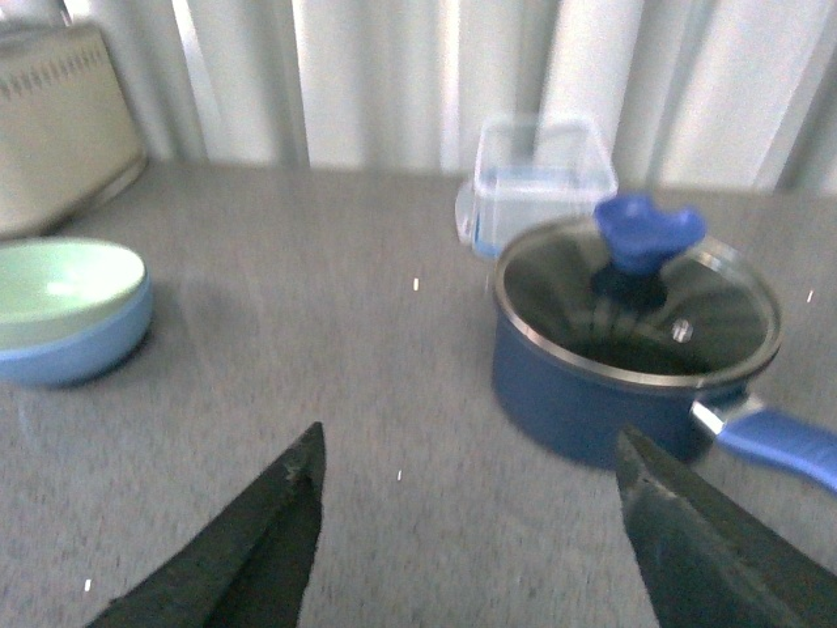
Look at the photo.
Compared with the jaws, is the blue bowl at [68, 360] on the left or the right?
left
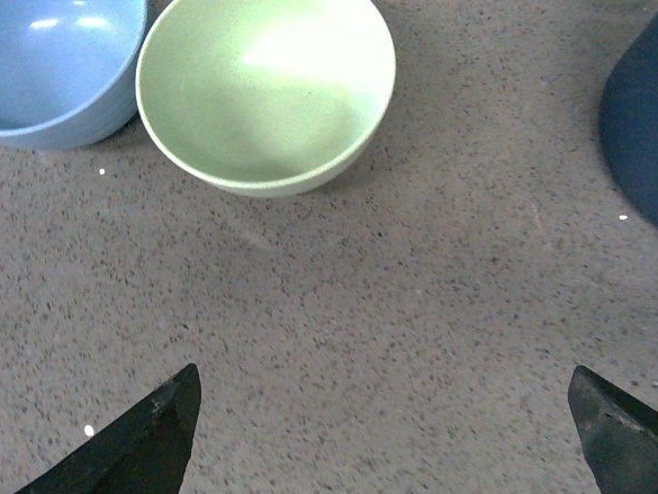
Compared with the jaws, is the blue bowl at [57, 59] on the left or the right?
left
